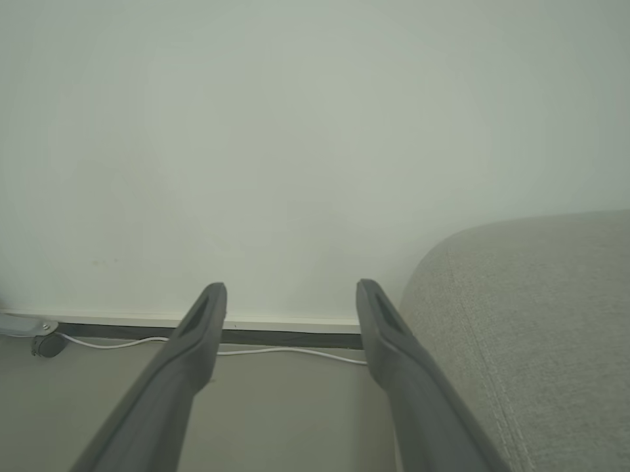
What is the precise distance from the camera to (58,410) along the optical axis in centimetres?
56.1

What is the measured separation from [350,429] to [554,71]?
0.56 m

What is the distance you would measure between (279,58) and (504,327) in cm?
38.8

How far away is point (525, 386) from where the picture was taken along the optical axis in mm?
179

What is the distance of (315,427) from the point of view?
51.9 centimetres

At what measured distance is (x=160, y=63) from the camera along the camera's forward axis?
0.43 metres

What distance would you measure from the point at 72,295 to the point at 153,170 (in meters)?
0.43

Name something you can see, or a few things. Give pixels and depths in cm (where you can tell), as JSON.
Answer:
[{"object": "pale wall", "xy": [260, 131], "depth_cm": 46.8}, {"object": "white cable", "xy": [287, 349]}]

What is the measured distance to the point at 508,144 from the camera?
445 millimetres

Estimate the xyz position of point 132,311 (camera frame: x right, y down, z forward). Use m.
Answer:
(-0.421, 0.172, 0.696)

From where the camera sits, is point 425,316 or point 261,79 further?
point 261,79

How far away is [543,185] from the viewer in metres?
0.47

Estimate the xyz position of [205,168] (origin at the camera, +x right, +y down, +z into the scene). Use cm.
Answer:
(-17.4, -10.7, 50.3)

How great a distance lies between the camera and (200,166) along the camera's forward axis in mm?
504

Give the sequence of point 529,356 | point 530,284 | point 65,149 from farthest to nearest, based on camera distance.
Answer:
1. point 65,149
2. point 530,284
3. point 529,356

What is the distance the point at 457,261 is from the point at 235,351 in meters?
0.52

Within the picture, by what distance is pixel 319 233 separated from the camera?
54.3 cm

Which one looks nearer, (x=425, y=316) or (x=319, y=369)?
(x=425, y=316)
